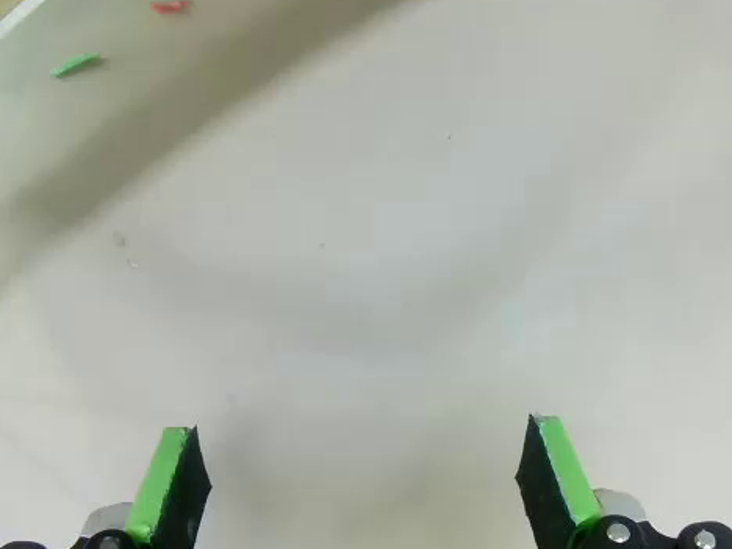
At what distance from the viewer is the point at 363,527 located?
227 mm

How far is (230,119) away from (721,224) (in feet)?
0.758

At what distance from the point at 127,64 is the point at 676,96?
0.271 meters

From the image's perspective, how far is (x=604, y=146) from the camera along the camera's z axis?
23.3 centimetres

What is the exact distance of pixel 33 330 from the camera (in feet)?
0.827

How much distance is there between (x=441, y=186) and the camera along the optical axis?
238mm

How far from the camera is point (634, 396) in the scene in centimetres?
22.1

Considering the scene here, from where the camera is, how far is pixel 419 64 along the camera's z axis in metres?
0.245

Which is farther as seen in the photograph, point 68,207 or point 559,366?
point 68,207

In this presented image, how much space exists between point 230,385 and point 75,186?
0.128 m

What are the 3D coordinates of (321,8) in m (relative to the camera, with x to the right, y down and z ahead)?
(-0.021, -0.128, 0.253)

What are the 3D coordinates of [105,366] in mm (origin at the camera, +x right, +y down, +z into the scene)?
(-122, 43, 246)

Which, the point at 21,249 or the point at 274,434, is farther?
the point at 21,249

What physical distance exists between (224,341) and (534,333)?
13.2cm

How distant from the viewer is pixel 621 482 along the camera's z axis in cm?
21.8

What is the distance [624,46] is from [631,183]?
0.069 meters

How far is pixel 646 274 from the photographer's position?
0.226m

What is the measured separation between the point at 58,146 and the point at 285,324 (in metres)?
0.155

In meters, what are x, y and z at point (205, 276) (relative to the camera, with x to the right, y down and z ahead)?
(-0.071, 0.001, 0.245)

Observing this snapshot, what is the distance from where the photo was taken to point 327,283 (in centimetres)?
23.9
